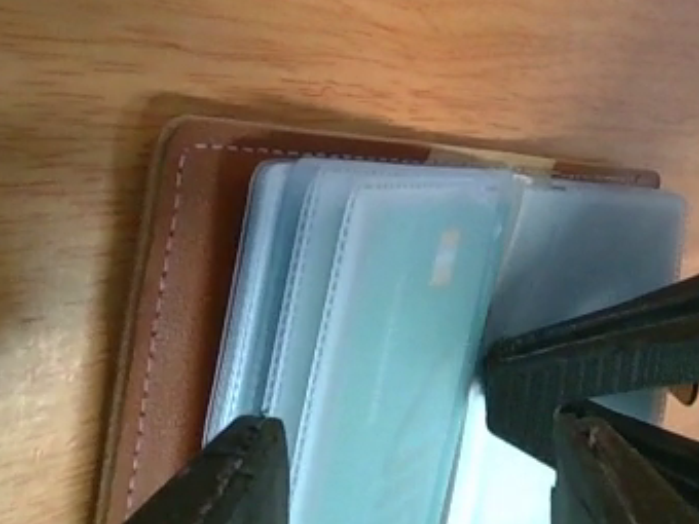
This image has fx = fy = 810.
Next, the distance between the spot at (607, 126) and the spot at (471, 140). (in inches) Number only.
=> 2.3
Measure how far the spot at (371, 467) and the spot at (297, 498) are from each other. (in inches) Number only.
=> 0.8
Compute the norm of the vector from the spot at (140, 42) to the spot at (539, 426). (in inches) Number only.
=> 4.4
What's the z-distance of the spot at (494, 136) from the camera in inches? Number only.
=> 6.7
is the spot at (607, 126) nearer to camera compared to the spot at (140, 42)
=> no
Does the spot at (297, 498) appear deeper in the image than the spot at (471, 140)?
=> no
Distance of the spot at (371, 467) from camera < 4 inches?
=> no
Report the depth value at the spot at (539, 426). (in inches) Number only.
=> 6.6
